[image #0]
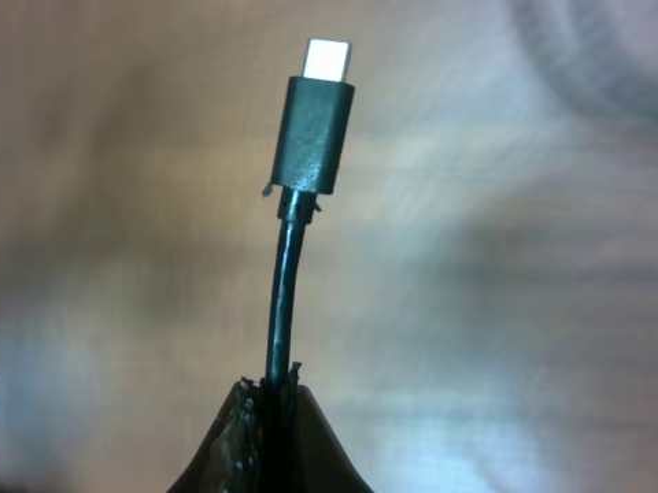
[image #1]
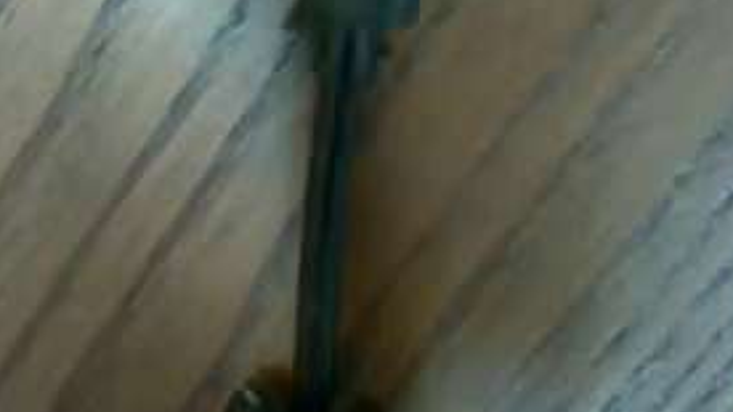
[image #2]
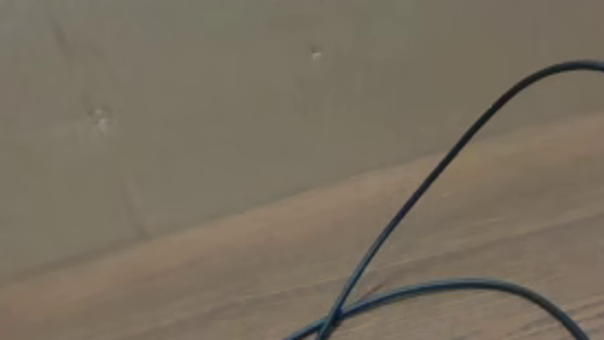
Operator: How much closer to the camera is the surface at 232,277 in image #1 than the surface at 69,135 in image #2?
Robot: 52.1cm.
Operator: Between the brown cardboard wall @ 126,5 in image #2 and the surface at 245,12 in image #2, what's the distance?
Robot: 9.6cm.
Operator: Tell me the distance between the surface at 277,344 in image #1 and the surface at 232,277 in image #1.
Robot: 0.9cm.
